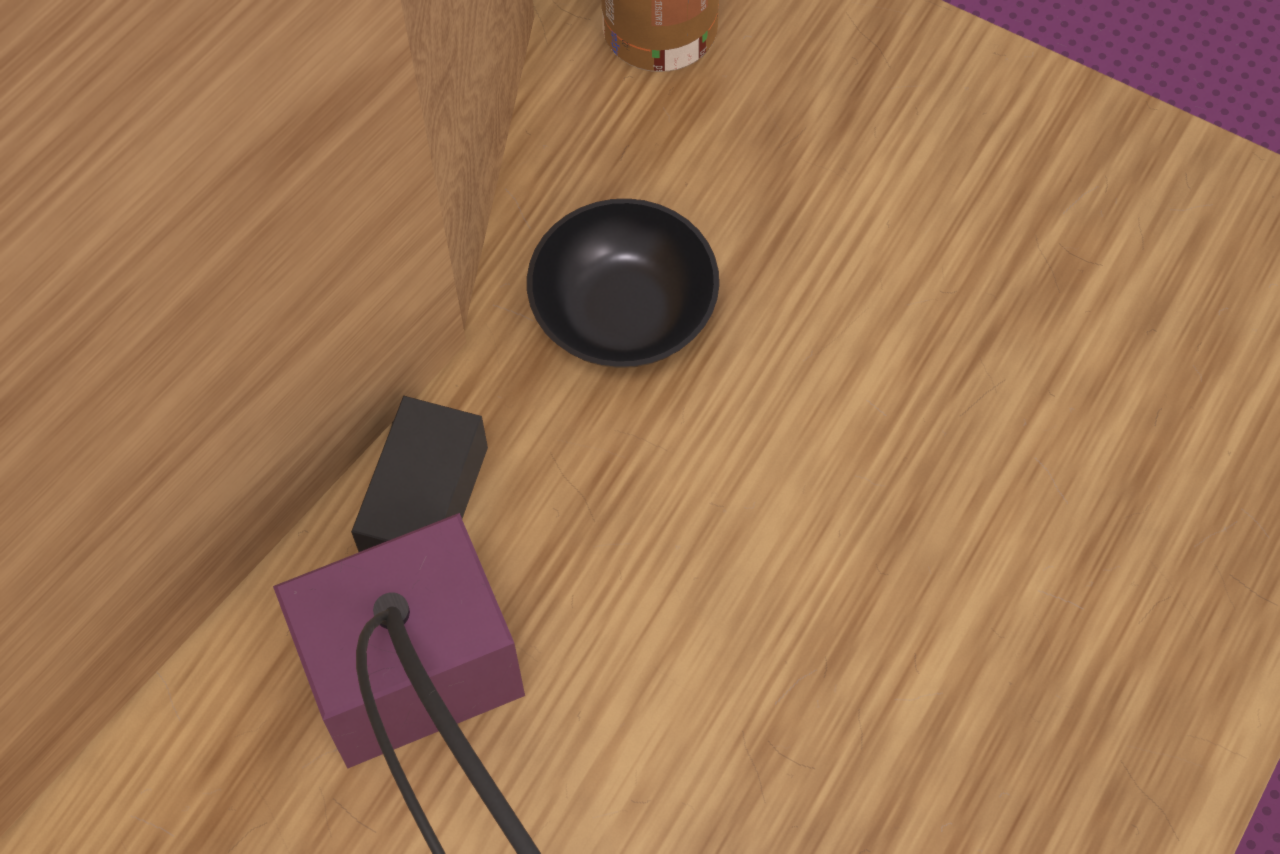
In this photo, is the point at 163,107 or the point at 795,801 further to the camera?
the point at 795,801

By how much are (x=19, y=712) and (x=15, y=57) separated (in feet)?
1.22

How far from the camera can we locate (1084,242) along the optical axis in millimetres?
1112

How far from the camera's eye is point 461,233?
41.19 inches

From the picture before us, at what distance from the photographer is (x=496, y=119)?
1.10m

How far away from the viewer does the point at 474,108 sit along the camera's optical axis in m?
1.03

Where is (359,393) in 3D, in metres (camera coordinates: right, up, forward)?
(-0.138, 0.017, 1.013)

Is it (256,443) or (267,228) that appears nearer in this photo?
(267,228)

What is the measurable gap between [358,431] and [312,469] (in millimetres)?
33

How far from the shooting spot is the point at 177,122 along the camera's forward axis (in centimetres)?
74.3

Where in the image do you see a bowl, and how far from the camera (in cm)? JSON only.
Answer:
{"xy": [622, 282], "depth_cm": 110.0}

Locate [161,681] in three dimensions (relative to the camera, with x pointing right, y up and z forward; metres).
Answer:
(-0.236, -0.125, 1.011)

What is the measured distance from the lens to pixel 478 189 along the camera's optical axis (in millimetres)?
1078

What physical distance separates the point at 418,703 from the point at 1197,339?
0.46 m

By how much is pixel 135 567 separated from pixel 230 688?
4.32 inches

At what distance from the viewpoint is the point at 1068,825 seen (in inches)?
38.35

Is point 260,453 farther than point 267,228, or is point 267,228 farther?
point 260,453

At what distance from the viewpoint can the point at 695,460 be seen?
105.9cm
